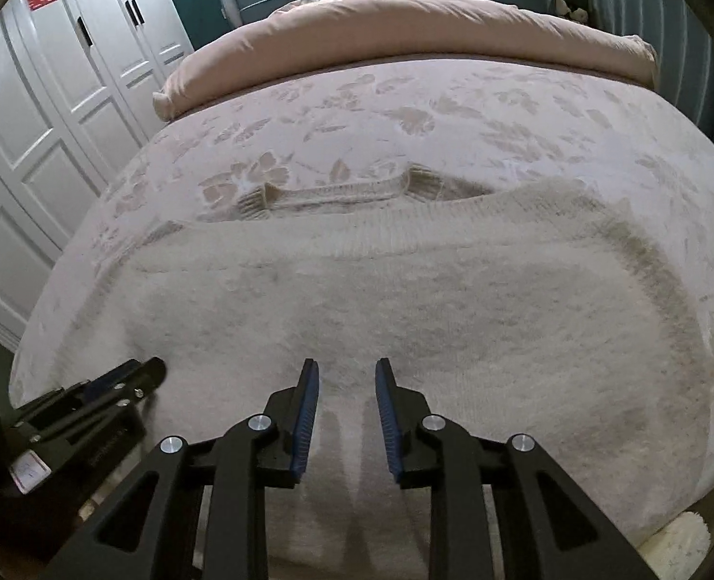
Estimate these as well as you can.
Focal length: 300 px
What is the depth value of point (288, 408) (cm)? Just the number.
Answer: 8.7
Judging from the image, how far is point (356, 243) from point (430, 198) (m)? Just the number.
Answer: 0.085
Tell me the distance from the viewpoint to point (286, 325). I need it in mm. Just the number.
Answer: 161
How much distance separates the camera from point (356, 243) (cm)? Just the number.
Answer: 18.9
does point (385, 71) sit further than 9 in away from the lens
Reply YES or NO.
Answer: YES
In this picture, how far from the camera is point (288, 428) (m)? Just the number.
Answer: 0.077
